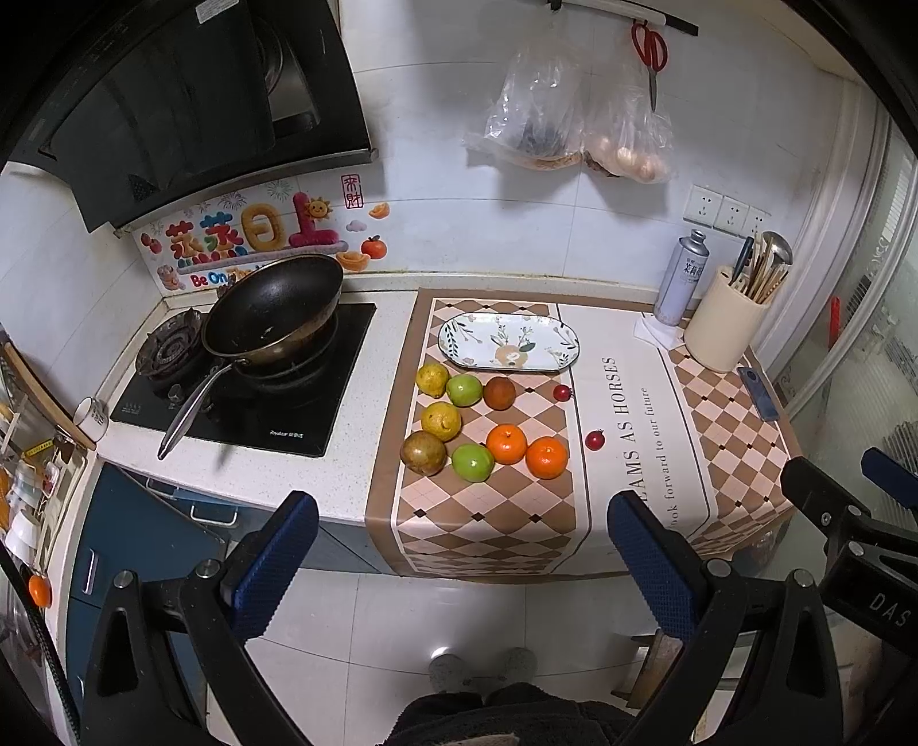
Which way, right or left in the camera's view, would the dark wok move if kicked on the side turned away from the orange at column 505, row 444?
right
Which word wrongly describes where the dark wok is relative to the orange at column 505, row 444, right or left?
right
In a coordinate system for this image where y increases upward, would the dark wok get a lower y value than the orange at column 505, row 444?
no
